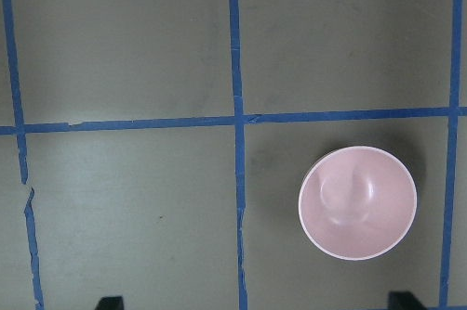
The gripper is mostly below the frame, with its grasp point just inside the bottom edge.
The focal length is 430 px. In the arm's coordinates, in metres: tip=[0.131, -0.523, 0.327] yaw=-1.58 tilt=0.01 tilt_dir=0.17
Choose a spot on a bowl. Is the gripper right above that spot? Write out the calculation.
Bowl: pixel (356, 199)
Spot straight below the gripper: (235, 172)
Gap right in the picture ≈ 0.135 m
Gap up in the picture ≈ -0.033 m
Picture right, in the arm's axes = (cos(yaw), sin(yaw)) = (cos(-1.58), sin(-1.58)) = (-0.009, -1.000)
Picture up, in the arm's axes = (-sin(yaw), cos(yaw)) = (1.000, -0.009)
Move = gap right × picture right + gap up × picture up = 0.135 × (-0.009, -1.000) + (-0.033) × (1.000, -0.009) = (-0.034, -0.135) m
Target = tip + move = (0.131, -0.523) + (-0.034, -0.135) = (0.097, -0.658) m
Distance to move = √((-0.034)² + (-0.135)²) = 0.139 m
Lined up (within 0.02 m)? 0.139 ≥ 0.02, so no
